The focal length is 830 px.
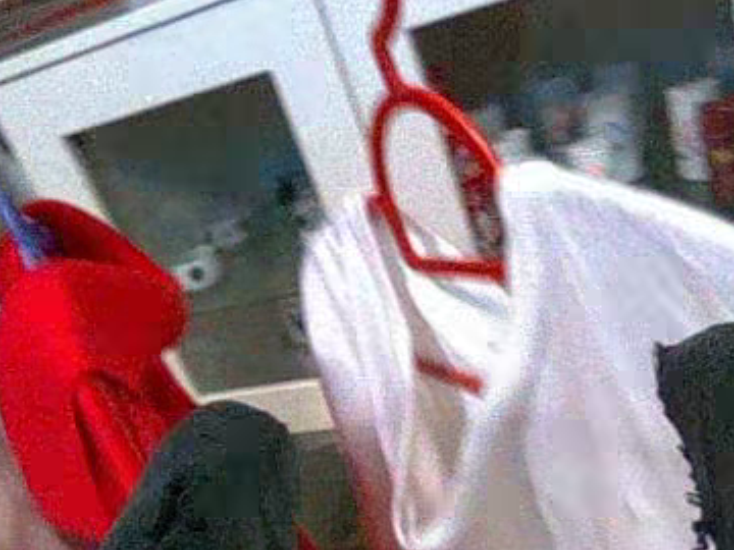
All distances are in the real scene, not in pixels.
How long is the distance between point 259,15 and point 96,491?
57.9cm

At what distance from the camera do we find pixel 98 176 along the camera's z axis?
0.92 m

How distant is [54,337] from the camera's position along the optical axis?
238 mm

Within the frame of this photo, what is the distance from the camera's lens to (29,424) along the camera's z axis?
239 mm

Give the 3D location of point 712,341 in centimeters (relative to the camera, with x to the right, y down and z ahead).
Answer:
(4.0, 0.8, 9.4)

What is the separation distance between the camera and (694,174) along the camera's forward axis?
0.72 m

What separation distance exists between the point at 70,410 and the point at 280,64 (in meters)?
0.56

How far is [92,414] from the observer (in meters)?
0.23

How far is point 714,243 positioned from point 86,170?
0.83 m

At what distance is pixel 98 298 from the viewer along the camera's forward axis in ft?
0.84

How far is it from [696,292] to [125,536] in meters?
0.15

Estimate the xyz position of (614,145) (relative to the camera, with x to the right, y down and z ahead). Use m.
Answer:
(0.225, -0.117, 0.747)

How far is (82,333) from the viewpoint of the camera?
241 mm

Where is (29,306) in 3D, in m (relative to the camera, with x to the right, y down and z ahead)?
(-0.097, 0.010, 0.246)

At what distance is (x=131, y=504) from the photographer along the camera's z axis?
0.08 metres

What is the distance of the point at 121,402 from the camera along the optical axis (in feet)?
0.76
